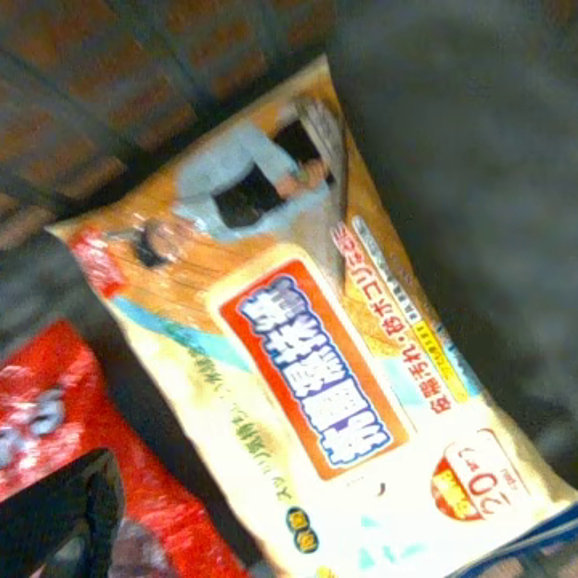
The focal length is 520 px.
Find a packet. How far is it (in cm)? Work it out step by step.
Pixel: (384, 476)
Endpoints: (189, 436), (423, 298)
Size in pixels = √((423 − 189)² + (436 − 298)²) = 272 px
Real size ≈ 11.7 cm
Depth = focal length × real size ÷ size in pixels = 520 × 11.7 ÷ 272 = 22.4 cm
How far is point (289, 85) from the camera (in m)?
0.226
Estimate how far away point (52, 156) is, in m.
0.188
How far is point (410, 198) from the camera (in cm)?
24.0
